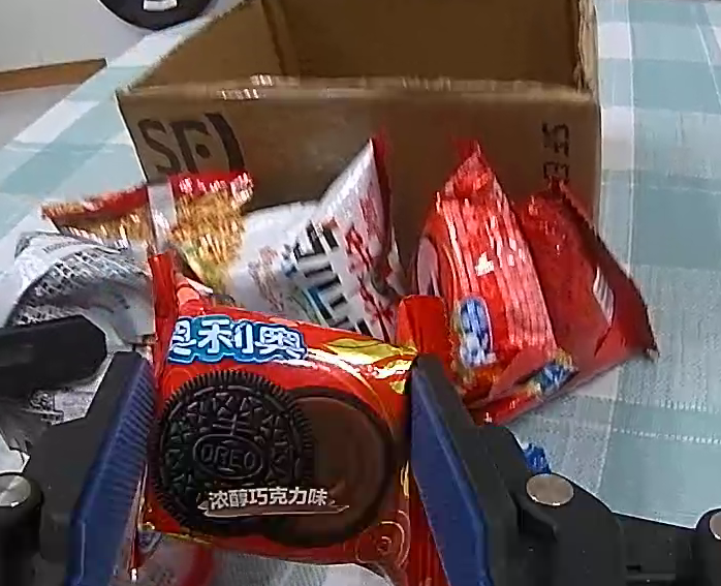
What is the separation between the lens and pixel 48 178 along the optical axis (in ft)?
1.493

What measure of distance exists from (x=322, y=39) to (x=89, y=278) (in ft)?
0.884

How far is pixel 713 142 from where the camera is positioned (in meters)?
0.332

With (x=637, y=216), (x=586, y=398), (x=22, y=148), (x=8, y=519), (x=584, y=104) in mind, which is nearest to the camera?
(x=8, y=519)

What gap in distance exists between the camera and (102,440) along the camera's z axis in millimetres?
85

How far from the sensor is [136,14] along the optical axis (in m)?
1.546

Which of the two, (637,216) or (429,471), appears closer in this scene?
(429,471)

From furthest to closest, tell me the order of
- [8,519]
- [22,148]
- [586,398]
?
[22,148] → [586,398] → [8,519]

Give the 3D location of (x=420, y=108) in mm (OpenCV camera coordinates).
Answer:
(22, -63, 213)

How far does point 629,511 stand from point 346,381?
0.463 feet

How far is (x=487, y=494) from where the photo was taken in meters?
0.082

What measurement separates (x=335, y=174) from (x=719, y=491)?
0.192 meters

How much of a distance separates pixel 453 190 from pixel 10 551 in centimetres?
15.1

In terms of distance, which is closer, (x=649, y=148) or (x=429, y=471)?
(x=429, y=471)

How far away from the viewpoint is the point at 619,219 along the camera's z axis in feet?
0.991

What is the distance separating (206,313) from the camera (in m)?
0.122

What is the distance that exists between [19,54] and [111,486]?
2.409 meters

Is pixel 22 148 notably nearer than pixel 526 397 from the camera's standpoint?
No

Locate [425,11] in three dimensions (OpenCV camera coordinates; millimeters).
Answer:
(41, -161, 342)

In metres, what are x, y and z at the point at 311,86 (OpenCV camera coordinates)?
(-0.017, -0.077, 0.228)

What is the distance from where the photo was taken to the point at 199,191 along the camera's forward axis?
9.49 inches

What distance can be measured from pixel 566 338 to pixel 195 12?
1.559 metres

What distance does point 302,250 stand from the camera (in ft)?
0.662
